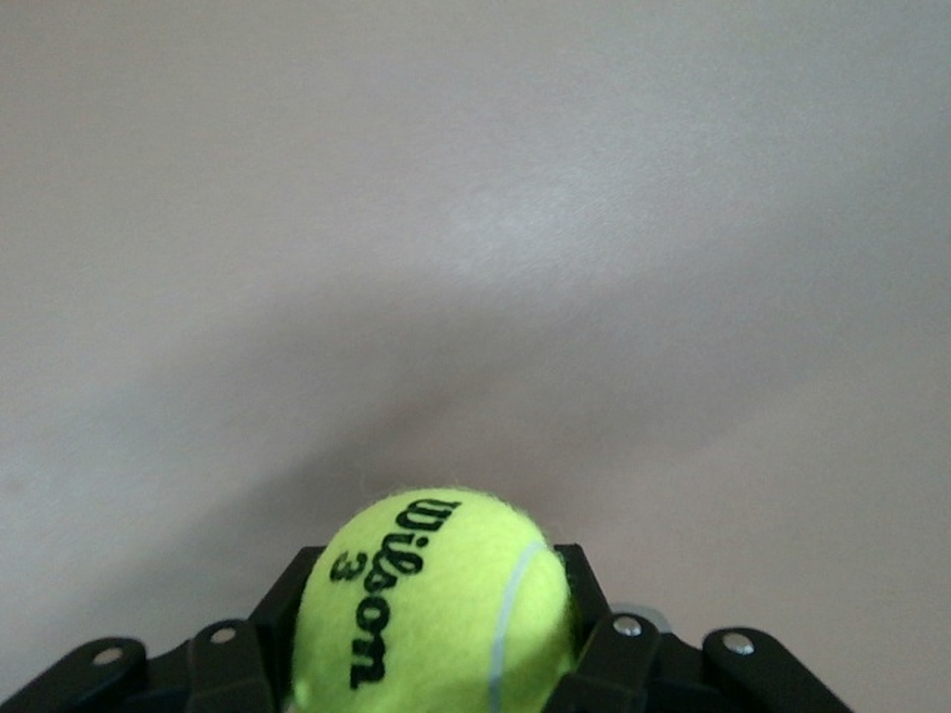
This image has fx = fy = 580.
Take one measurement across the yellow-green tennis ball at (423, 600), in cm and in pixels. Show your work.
Actual size ≈ 5.9 cm
Opposite edges: (302, 600), (571, 600)
Size in pixels = 571 - 302 = 269 px
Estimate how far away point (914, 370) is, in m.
0.248
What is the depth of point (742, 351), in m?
0.245
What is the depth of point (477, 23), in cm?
22.6
